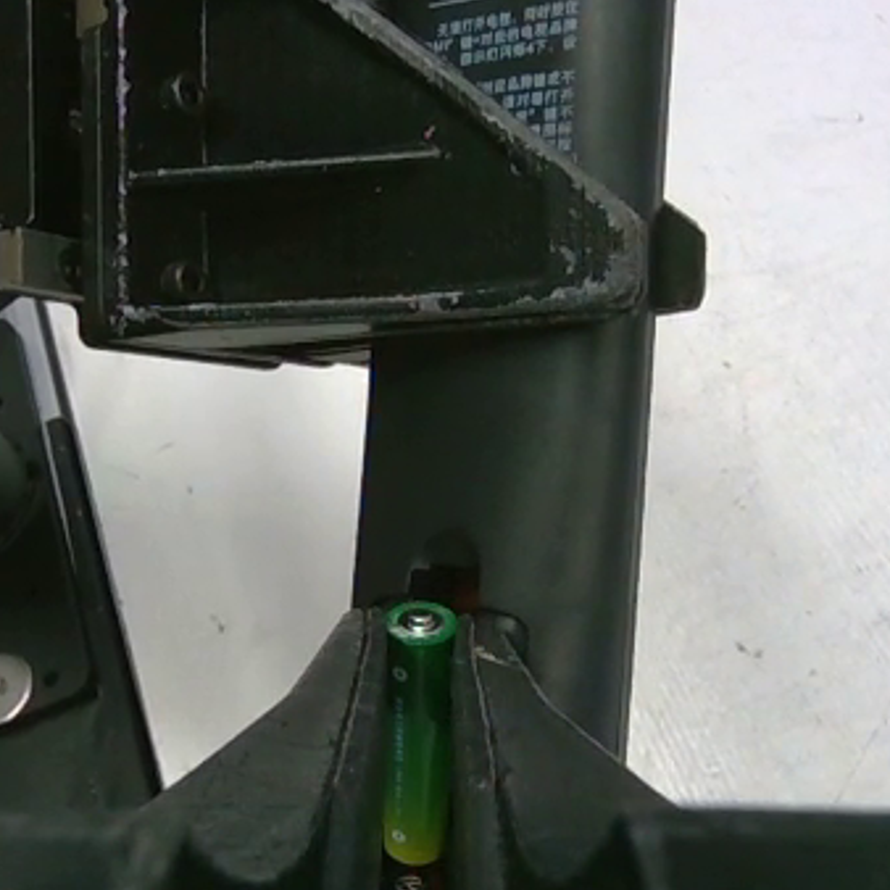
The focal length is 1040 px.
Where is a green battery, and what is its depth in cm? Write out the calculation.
Location: (419, 625)
Opposite edges: (419, 865), (422, 604)
Size in pixels = √((422 - 419)² + (865 - 604)²) = 261 px
Actual size ≈ 3.7 cm
Depth = focal length · actual size / size in pixels = 1040 · 3.7 / 261 = 14.7 cm
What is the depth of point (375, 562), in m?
0.173
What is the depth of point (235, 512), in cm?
43.1
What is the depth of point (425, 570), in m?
0.167
